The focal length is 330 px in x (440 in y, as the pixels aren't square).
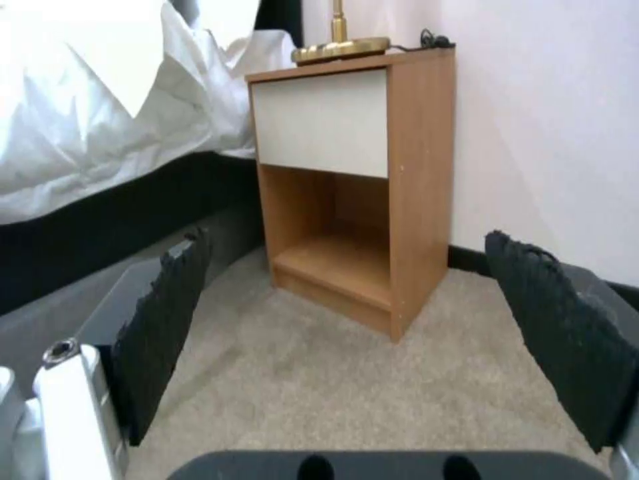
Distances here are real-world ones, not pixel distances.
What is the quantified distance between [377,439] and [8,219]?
2.131 ft

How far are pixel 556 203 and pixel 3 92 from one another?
104.3 centimetres

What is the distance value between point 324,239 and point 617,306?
927 mm

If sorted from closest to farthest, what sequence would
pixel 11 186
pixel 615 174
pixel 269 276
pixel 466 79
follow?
pixel 11 186 → pixel 615 174 → pixel 466 79 → pixel 269 276

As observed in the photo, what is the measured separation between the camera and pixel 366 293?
737 millimetres

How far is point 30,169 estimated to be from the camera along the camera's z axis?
51.6 cm

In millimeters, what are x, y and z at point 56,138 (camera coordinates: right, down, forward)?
(-441, -128, 536)

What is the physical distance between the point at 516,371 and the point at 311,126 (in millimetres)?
541

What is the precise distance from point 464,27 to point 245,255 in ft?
2.69

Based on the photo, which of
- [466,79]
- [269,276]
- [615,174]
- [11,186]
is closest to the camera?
[11,186]

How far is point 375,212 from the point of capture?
1.03 meters

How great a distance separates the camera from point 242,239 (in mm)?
1130

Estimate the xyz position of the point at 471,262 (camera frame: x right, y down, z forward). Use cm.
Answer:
(40.9, 4.4, 88.2)

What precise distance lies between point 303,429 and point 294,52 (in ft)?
1.95

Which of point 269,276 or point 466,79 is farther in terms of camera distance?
point 269,276

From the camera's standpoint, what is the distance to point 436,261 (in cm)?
83.4

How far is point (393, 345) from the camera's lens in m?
0.70

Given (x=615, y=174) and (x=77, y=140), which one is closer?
(x=77, y=140)

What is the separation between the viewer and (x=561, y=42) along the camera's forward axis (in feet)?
2.18

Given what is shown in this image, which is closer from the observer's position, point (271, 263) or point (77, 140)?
point (77, 140)

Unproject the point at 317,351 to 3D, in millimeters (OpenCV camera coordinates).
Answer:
(-9, 181, 712)

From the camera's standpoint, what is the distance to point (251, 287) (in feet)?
3.15

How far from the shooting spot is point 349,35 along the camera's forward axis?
3.133 feet
